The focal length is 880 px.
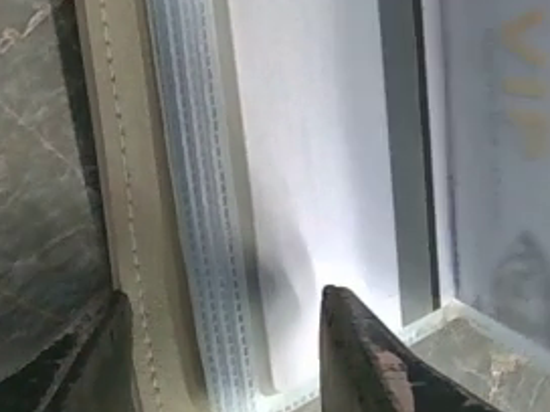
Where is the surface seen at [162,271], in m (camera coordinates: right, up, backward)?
(-0.020, -0.011, -0.152)

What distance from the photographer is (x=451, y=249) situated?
18.1 centimetres

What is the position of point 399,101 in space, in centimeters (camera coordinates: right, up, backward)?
(2.3, 2.0, -16.5)

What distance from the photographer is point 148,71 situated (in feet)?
0.47

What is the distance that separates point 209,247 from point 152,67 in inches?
1.27

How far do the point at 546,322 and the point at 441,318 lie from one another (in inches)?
1.05

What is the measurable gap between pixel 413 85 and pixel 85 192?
65 mm

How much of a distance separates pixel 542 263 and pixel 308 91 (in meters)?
0.05

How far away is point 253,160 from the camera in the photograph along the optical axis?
150 mm

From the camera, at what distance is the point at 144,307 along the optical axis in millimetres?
153

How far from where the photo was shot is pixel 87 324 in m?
0.12

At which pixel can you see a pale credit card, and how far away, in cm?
(544, 97), 15.1 cm

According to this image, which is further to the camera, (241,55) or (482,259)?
(482,259)

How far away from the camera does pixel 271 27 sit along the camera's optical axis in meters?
0.15

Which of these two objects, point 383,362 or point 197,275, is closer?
point 383,362

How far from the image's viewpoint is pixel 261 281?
0.16 metres

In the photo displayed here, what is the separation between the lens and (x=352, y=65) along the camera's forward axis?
158mm

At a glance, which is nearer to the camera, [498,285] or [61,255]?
[61,255]
